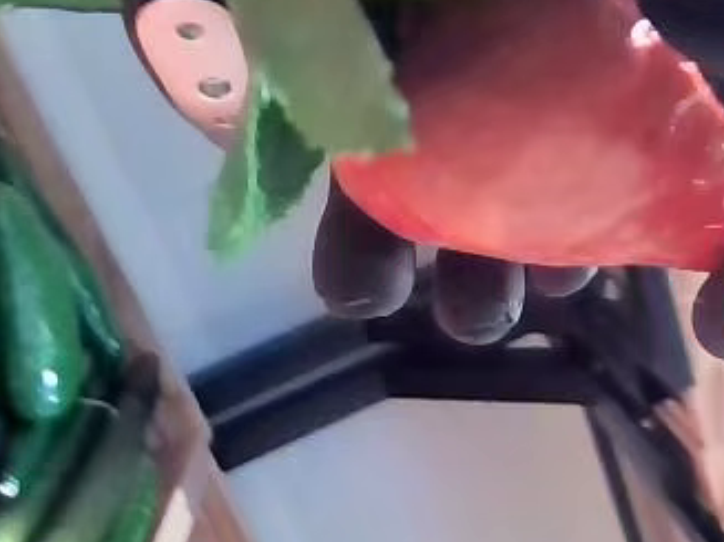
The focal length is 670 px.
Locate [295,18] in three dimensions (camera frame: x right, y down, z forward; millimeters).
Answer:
(-8, -33, 88)

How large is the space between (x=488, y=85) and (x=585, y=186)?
0.024 metres

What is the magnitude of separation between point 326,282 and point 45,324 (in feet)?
1.001

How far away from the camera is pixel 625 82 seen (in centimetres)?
9.0

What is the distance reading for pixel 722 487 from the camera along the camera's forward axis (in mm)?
398

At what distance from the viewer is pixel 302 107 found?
100 millimetres

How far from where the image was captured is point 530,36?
0.292 ft

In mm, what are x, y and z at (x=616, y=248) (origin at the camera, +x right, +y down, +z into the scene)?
(46, -4, 115)

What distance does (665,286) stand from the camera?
0.355 metres

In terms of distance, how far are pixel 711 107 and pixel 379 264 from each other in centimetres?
8.5

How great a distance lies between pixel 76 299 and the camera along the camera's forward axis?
1.554ft

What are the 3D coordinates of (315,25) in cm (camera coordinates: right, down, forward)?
(-0.6, -3.2, 8.8)

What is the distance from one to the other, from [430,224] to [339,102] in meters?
0.033

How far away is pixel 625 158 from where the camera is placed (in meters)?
0.096

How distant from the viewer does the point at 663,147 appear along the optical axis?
9.3cm

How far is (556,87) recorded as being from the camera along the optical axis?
91 millimetres
